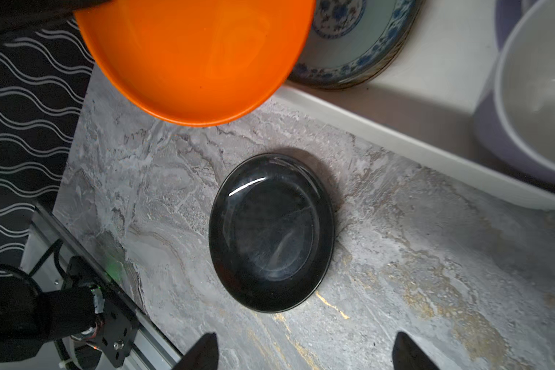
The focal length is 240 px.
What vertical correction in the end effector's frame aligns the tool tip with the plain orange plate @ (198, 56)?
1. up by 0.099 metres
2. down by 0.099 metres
1

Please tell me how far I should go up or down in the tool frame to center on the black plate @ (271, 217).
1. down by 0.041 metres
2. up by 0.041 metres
1

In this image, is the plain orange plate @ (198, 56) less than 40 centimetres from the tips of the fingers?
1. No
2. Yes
2

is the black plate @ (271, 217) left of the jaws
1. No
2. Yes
2

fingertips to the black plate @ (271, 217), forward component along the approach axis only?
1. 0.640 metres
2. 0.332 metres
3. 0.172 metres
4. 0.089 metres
3

